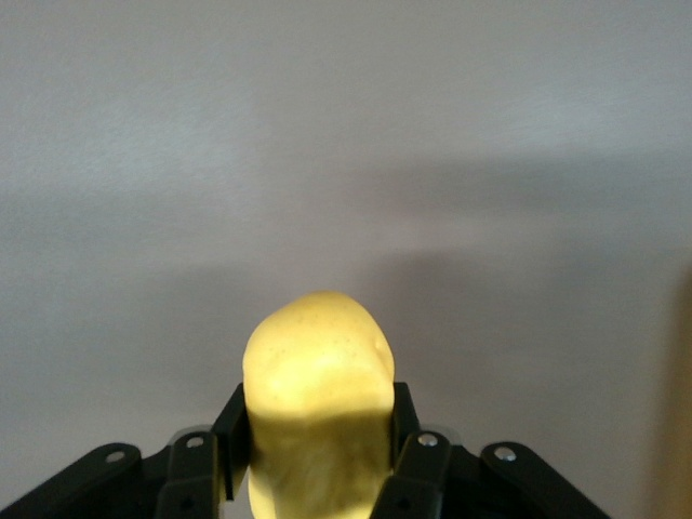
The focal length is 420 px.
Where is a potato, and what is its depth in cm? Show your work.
Pixel: (318, 361)
Edge pixels: (247, 405), (393, 405)
Span in pixels = 393 − 247 = 146 px
Physical span ≈ 4.6 cm
Depth = focal length × physical span ÷ span in pixels = 420 × 4.6 ÷ 146 = 13.2 cm
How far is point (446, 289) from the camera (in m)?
0.253
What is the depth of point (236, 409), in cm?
13.8
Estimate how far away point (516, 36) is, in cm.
22.2
